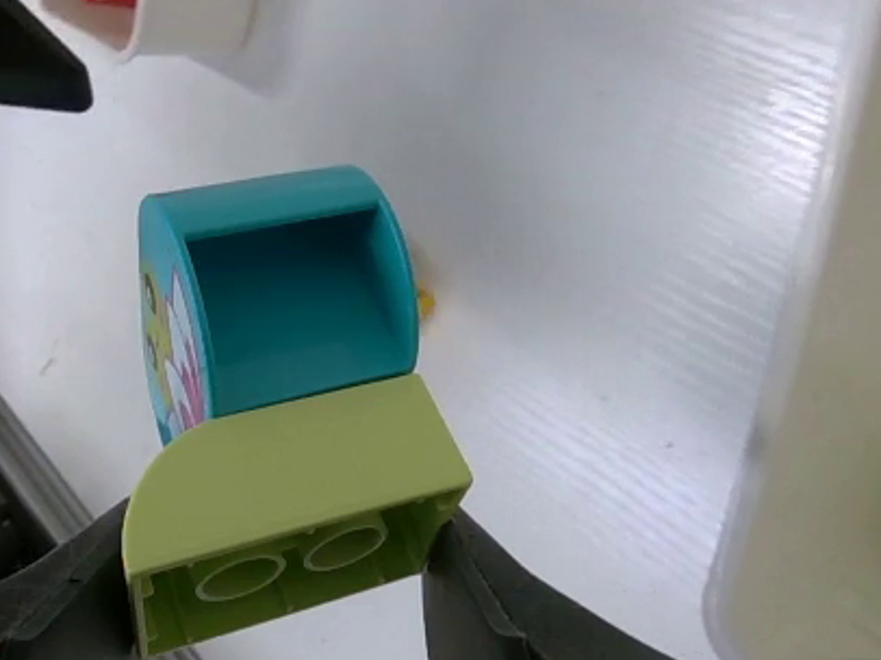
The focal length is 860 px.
What distance separates the lime brick at pixel 291,509 from the camera? No need to be exact. Answer: around 11 centimetres
check: width of the cyan brick at pixel 281,300 < 1 centimetre? Return a boolean. Answer: false
